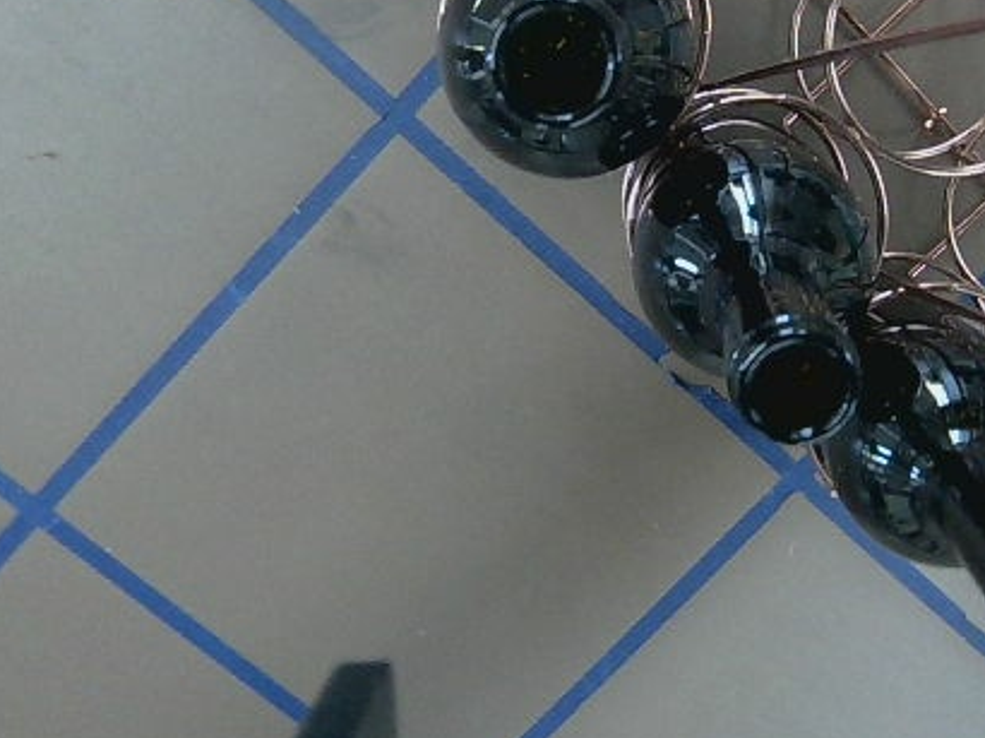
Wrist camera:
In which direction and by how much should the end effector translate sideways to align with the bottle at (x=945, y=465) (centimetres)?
right: 7 cm
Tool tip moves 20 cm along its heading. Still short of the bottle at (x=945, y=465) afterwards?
nope
